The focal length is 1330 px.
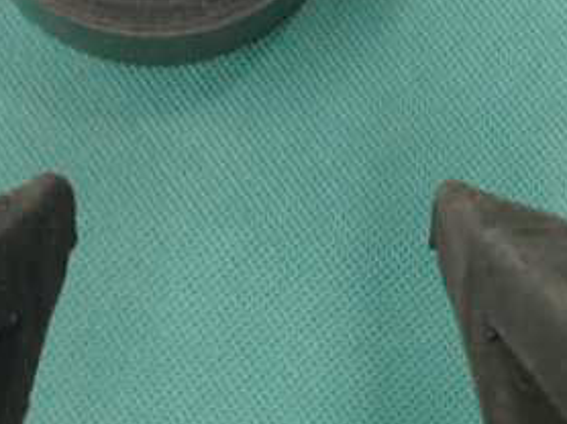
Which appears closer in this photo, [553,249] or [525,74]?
[553,249]

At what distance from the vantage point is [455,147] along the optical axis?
9.53 inches

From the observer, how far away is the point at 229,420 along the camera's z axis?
23.1 centimetres

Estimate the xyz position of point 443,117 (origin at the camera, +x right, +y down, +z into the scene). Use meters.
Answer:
(0.029, -0.017, 0.243)

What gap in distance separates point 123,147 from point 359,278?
0.048m

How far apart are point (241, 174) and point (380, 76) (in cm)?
3.2

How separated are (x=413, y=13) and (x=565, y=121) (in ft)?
0.113

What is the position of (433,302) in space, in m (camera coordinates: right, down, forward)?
(0.027, 0.016, 0.237)

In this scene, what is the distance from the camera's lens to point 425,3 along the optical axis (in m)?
0.247

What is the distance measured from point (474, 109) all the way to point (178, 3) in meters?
0.059

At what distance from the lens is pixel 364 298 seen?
0.236 meters

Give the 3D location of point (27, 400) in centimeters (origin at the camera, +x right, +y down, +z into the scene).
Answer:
(-2.7, 2.0, 14.1)

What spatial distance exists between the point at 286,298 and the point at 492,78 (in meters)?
0.056

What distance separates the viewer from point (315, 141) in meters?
0.241

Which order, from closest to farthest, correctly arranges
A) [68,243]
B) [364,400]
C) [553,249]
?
1. [553,249]
2. [68,243]
3. [364,400]

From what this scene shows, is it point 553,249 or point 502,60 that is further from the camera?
point 502,60

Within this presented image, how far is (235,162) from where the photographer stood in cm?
23.9

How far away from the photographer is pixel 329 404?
0.232m

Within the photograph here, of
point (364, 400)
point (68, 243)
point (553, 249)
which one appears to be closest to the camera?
point (553, 249)

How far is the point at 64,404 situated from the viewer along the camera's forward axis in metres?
0.229

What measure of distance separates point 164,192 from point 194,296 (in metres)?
0.019

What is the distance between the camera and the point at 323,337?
235 millimetres

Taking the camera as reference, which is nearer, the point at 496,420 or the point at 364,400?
the point at 496,420
